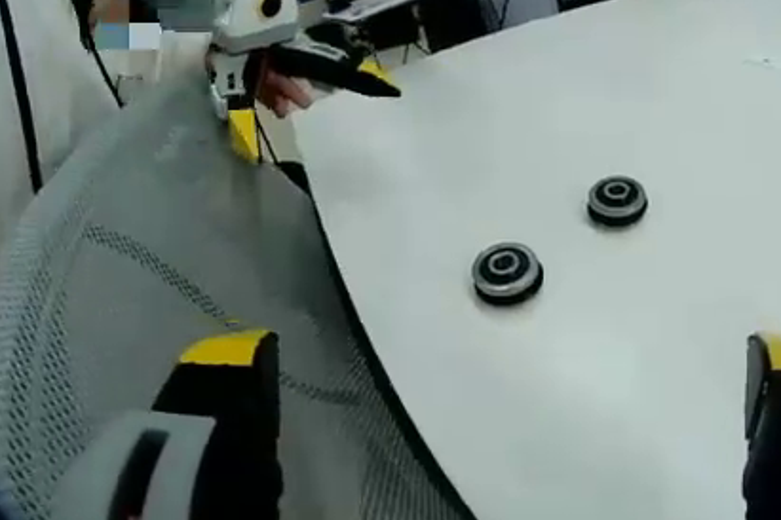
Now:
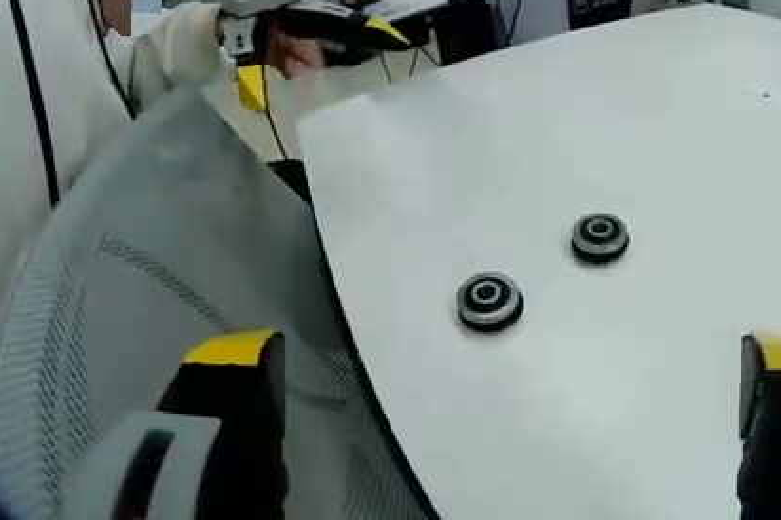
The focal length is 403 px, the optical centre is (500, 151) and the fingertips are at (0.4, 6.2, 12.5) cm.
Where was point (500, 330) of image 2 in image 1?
[519, 303]
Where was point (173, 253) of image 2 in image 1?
[164, 240]
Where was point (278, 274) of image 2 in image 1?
[278, 262]
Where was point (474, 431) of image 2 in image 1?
[495, 412]
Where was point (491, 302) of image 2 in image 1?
[509, 273]
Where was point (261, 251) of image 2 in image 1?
[259, 239]
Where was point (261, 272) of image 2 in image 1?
[259, 260]
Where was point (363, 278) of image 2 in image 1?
[371, 267]
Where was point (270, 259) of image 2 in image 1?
[269, 247]
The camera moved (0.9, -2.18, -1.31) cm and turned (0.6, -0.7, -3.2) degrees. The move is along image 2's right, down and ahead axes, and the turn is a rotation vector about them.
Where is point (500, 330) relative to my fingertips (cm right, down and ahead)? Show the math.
Match in image 1: (519, 303)
Lens distortion: too large to triangulate
Depth: about 24.8 cm
Right of the camera: about 0.0 cm
Down from the camera: about 11.9 cm
From the fingertips = (right, down, depth) - fingertips = (0.0, 11.9, 24.8) - (0.4, 6.2, 12.5) = (-0.4, 5.7, 12.3) cm
Is that point where the fingertips would close? no
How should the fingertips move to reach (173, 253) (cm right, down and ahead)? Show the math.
Match in image 1: (164, 240)
Lens distortion: too large to triangulate
Depth: about 18.7 cm
Right of the camera: about -20.8 cm
Down from the camera: about 6.5 cm
From the fingertips = (right, down, depth) - fingertips = (-20.8, 6.5, 18.7) - (0.4, 6.2, 12.5) = (-21.2, 0.3, 6.2) cm
Is that point where the fingertips would close? no
